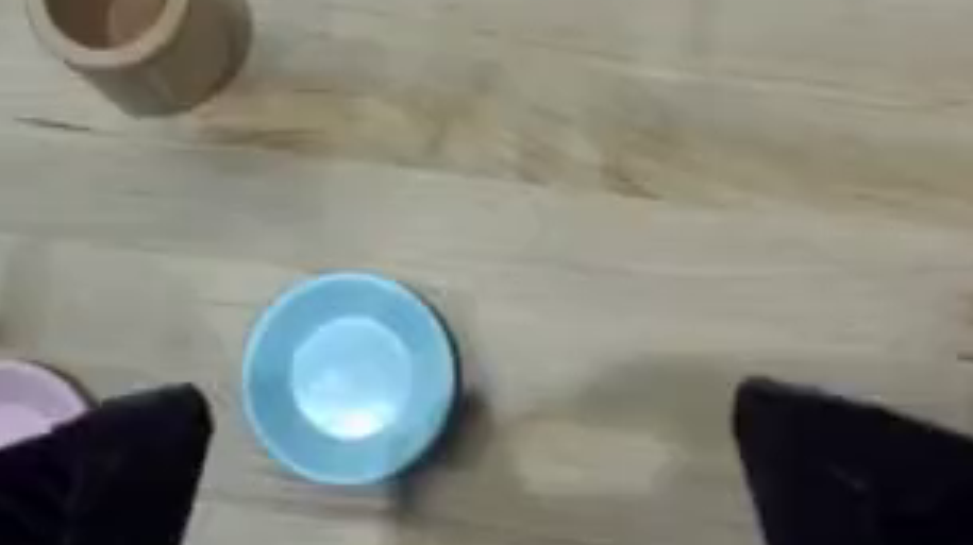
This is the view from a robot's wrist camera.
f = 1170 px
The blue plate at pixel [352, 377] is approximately 3.1 in in width.
